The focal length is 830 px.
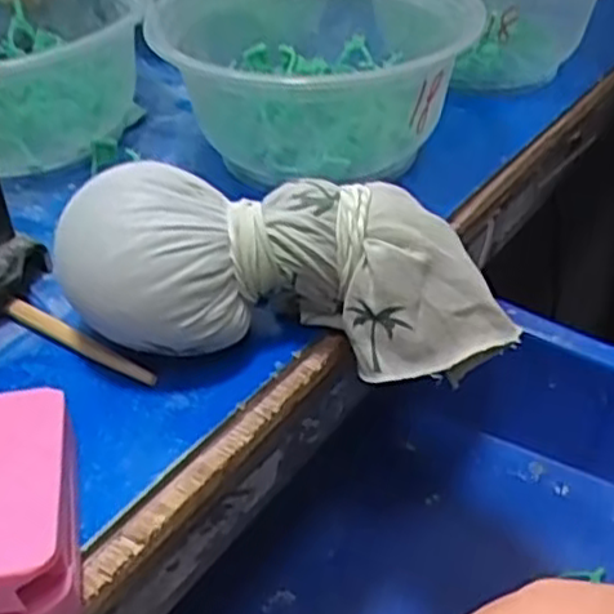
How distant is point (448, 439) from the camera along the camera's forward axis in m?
0.42

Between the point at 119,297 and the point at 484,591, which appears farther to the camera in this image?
the point at 484,591

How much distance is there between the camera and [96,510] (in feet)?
0.73

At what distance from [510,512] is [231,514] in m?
0.18

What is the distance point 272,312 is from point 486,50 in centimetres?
20.1

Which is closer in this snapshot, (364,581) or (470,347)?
(470,347)

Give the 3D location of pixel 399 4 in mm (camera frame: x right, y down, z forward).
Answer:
(43, -140, 399)

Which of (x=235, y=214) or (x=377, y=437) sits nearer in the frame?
(x=235, y=214)

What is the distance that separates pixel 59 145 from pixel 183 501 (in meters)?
0.20

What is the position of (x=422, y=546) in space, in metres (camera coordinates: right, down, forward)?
(0.053, 0.110, 0.373)

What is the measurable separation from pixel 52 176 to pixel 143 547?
208mm

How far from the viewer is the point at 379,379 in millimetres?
270

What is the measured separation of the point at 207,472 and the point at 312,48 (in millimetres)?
248

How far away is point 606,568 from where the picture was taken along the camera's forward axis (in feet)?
1.20

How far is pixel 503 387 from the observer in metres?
0.41

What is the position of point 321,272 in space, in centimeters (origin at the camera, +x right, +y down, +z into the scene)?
(0.5, -1.1, 26.3)

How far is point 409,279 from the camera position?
26.2 centimetres

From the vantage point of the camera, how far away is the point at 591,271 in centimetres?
86.4

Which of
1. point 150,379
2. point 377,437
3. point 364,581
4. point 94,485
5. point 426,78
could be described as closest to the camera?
point 94,485

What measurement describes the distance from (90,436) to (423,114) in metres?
0.19

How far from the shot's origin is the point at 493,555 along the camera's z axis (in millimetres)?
373

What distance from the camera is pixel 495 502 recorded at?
15.61 inches

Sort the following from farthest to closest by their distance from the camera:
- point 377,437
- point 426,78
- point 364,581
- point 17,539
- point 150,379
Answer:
point 377,437 → point 364,581 → point 426,78 → point 150,379 → point 17,539
